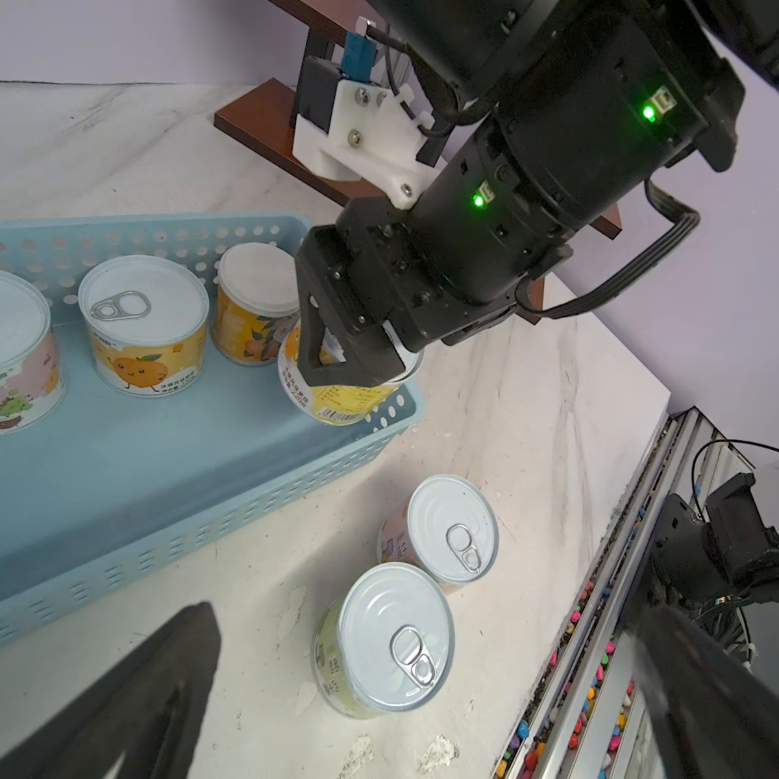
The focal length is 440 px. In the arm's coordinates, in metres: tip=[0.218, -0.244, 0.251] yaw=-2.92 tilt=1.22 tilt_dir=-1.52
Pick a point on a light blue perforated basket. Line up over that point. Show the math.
Light blue perforated basket: at (90, 474)
Spot straight below the gripper: (260, 729)
Gap right in the picture ≈ -0.139 m
Gap up in the picture ≈ 0.120 m
Picture right, in the arm's axes = (cos(yaw), sin(yaw)) = (cos(-2.92), sin(-2.92)) = (-0.976, -0.220)
Picture up, in the arm's axes = (-sin(yaw), cos(yaw)) = (0.220, -0.976)
Move = gap right × picture right + gap up × picture up = -0.139 × (-0.976, -0.220) + 0.120 × (0.220, -0.976) = (0.162, -0.087) m
New position = tip + move = (0.218, -0.244) + (0.162, -0.087) = (0.380, -0.331) m
Distance to move = √(0.162² + (-0.087)²) = 0.184 m
Lined up before the move (within 0.02 m)? 0.184 ≥ 0.02, so no
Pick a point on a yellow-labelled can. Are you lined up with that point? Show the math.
Yellow-labelled can: at (338, 398)
Spot straight below the gripper: (260, 729)
Gap right in the picture ≈ -0.009 m, ignoring height (the point only appears right of the landing spot because of the viewpoint)
Gap up in the picture ≈ 0.142 m
Picture right, in the arm's axes = (cos(yaw), sin(yaw)) = (cos(-2.92), sin(-2.92)) = (-0.976, -0.220)
Picture up, in the arm's axes = (-sin(yaw), cos(yaw)) = (0.220, -0.976)
Move = gap right × picture right + gap up × picture up = -0.009 × (-0.976, -0.220) + 0.142 × (0.220, -0.976) = (0.040, -0.137) m
New position = tip + move = (0.218, -0.244) + (0.040, -0.137) = (0.258, -0.381) m
Distance to move = √(0.040² + (-0.137)²) = 0.143 m
Lined up (within 0.02 m)? 0.143 ≥ 0.02, so no
